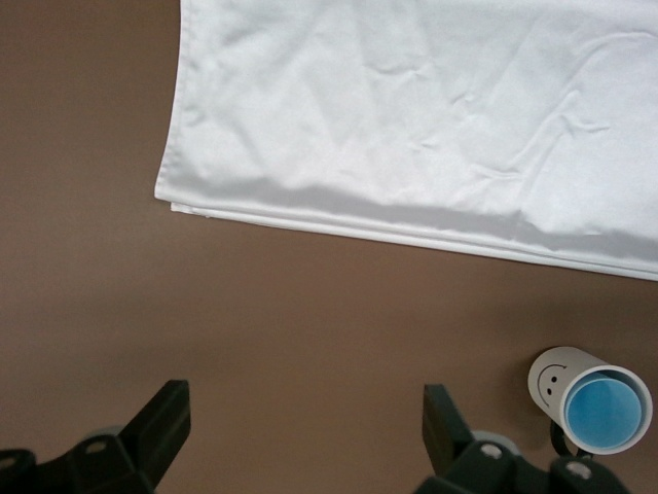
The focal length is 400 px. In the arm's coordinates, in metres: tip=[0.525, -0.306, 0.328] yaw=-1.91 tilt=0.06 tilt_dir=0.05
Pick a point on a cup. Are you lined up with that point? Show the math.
Cup: pixel (608, 414)
Spot straight below the gripper: (330, 292)
Gap right in the image ≈ 0.296 m
Gap up in the image ≈ -0.126 m
Image right, in the arm's axes = (cos(yaw), sin(yaw)) = (cos(-1.91), sin(-1.91)) = (-0.333, -0.943)
Image up, in the arm's axes = (-sin(yaw), cos(yaw)) = (0.943, -0.333)
Move = gap right · image right + gap up · image up = 0.296 · (-0.333, -0.943) + (-0.126) · (0.943, -0.333) = (-0.217, -0.237) m
Target = tip + move = (0.525, -0.306) + (-0.217, -0.237) = (0.308, -0.543) m
Length of the move = √((-0.217)² + (-0.237)²) = 0.321 m
Lined up (within 0.02 m)? 0.321 ≥ 0.02, so no
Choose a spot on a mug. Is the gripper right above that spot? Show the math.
Mug: pixel (555, 375)
Spot straight below the gripper: (330, 292)
Gap right in the image ≈ 0.250 m
Gap up in the image ≈ -0.090 m
Image right, in the arm's axes = (cos(yaw), sin(yaw)) = (cos(-1.91), sin(-1.91)) = (-0.333, -0.943)
Image up, in the arm's axes = (-sin(yaw), cos(yaw)) = (0.943, -0.333)
Move = gap right · image right + gap up · image up = 0.250 · (-0.333, -0.943) + (-0.090) · (0.943, -0.333) = (-0.168, -0.206) m
Target = tip + move = (0.525, -0.306) + (-0.168, -0.206) = (0.357, -0.512) m
Length of the move = √((-0.168)² + (-0.206)²) = 0.266 m
Lined up (within 0.02 m)? 0.266 ≥ 0.02, so no
